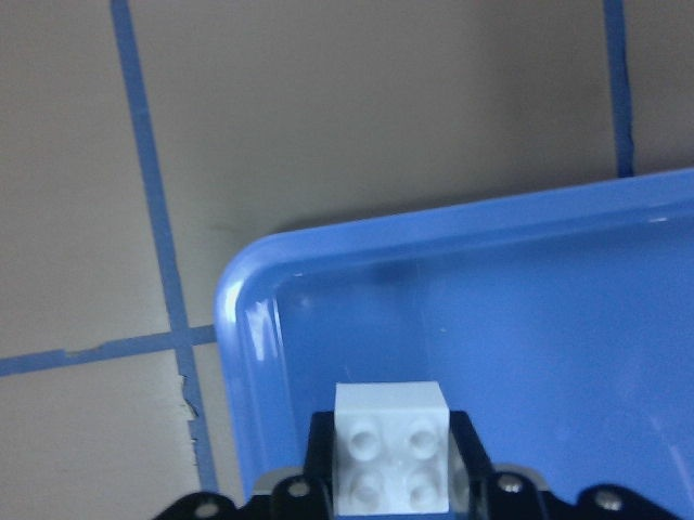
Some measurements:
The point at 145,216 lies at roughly 23.9 centimeters from the camera.
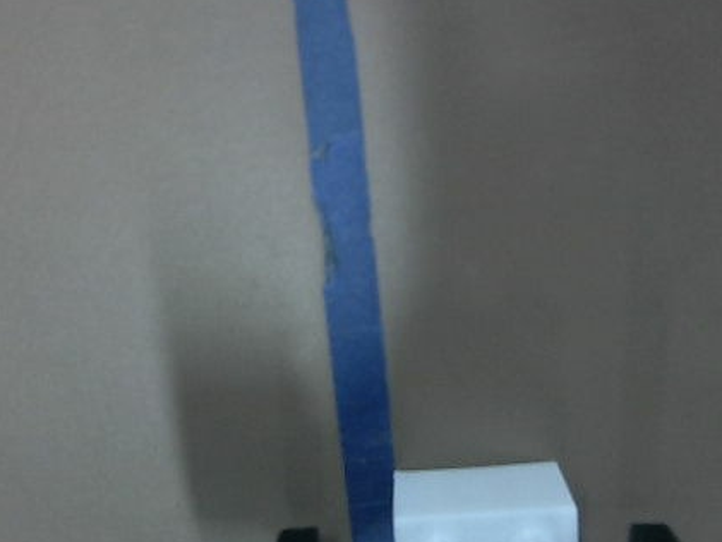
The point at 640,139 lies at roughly 14.3 centimeters from the camera.
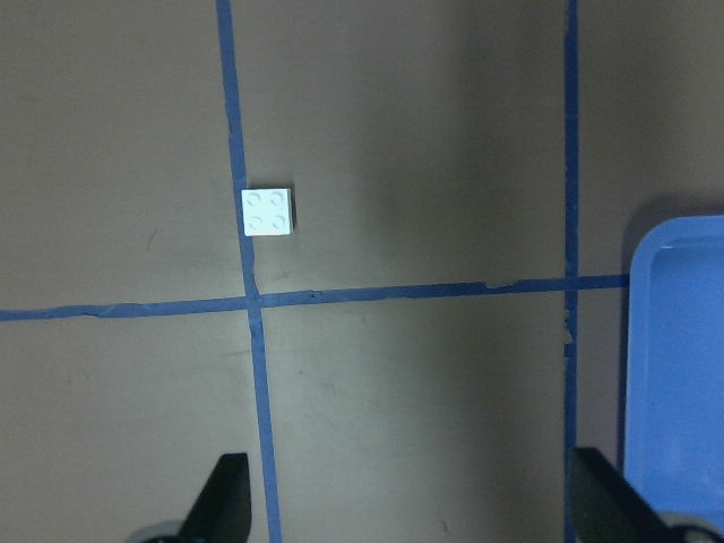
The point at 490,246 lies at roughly 39.3 centimeters from the camera.
